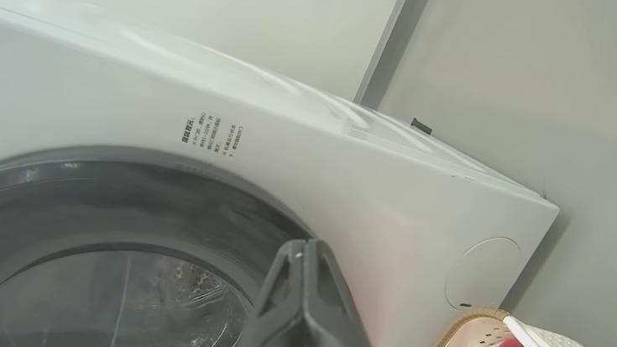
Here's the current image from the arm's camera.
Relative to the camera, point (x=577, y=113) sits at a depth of 57.3 cm.
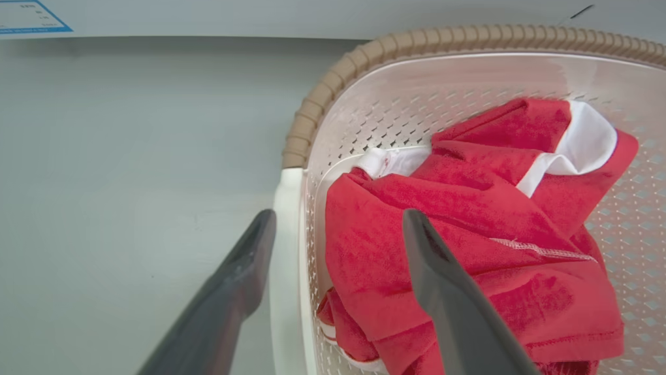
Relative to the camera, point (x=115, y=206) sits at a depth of 24.5 cm.
